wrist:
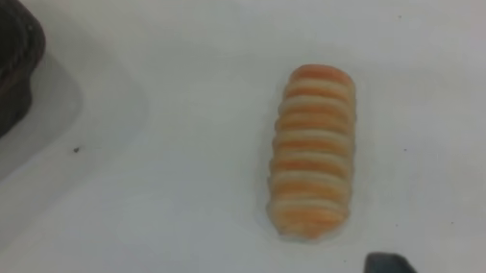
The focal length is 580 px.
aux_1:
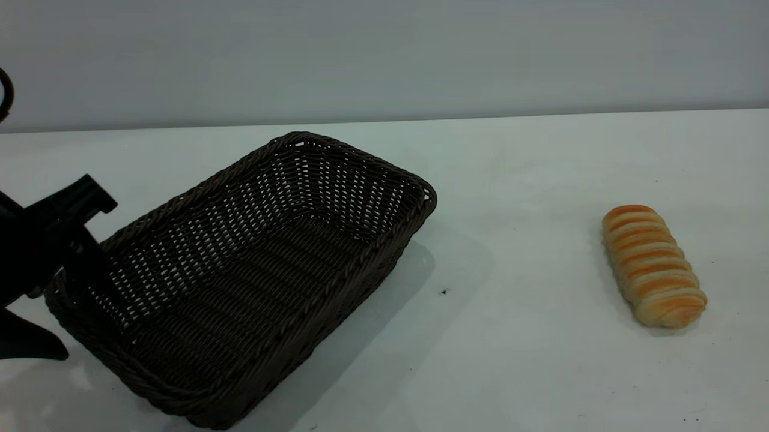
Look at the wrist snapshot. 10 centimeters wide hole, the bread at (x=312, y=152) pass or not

yes

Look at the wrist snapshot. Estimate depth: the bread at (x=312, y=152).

43.9 centimeters

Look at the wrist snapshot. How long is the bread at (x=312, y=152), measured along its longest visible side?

14.4 centimeters

